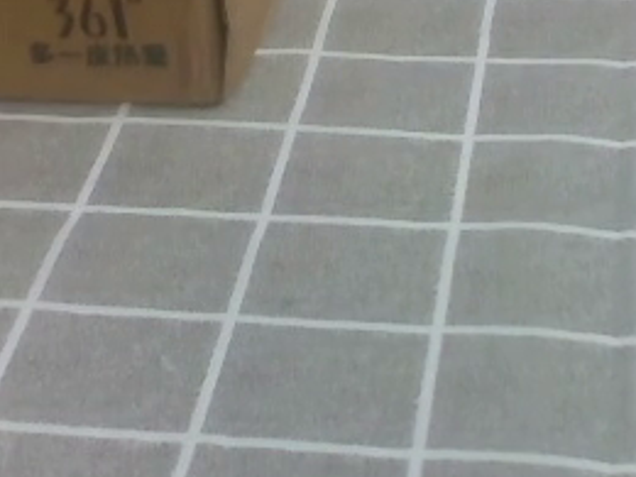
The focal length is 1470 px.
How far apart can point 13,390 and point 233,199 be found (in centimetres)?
8.1

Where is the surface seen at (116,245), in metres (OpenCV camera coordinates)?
(-0.050, 0.002, 0.367)

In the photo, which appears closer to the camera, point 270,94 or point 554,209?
point 554,209

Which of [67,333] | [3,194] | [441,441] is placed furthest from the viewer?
[3,194]

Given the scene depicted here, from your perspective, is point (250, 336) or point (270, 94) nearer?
point (250, 336)

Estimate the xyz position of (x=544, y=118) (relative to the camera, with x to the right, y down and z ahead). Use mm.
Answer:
(62, -33, 399)

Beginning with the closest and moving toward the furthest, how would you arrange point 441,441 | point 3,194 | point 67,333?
point 441,441 < point 67,333 < point 3,194

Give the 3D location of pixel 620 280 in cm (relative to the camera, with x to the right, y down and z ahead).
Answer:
(7.1, 1.0, 34.4)

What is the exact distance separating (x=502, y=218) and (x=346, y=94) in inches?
2.84

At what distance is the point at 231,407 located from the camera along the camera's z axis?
0.320 m

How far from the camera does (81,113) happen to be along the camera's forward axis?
414mm

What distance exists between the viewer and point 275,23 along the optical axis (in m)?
0.446

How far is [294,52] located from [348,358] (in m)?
0.133

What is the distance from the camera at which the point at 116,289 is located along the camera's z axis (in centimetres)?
35.3

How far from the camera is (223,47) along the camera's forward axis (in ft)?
1.321

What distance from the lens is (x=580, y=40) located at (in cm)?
42.9

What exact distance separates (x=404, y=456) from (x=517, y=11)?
0.186 m

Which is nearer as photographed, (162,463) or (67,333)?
(162,463)

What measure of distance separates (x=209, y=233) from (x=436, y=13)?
12.1 centimetres

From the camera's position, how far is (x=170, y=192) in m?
0.383

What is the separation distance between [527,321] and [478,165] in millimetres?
63

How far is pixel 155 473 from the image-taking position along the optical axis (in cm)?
30.6

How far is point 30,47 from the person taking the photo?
0.407 metres
